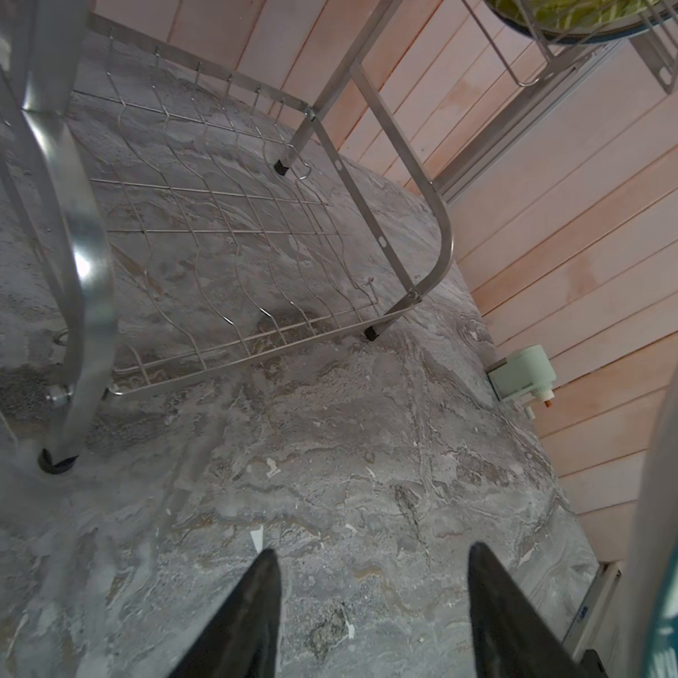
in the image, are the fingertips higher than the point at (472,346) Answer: No.
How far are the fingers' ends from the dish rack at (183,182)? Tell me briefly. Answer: From the fingertips, the distance to the dish rack at (183,182) comes to 38.1 centimeters.
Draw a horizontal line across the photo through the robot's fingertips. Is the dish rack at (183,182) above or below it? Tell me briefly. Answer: In the photo, the dish rack at (183,182) is above the robot's fingertips.
